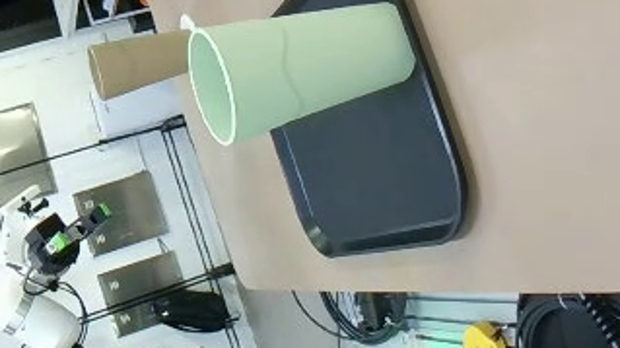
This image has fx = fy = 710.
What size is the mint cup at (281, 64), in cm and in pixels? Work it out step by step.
Real span ≈ 16.7 cm
Endpoints: (195, 92), (403, 27)
Span in the image = √((403 - 195)² + (92 - 27)²) = 218 px
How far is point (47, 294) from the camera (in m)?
1.200
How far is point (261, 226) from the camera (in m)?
1.016
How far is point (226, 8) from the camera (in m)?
0.873
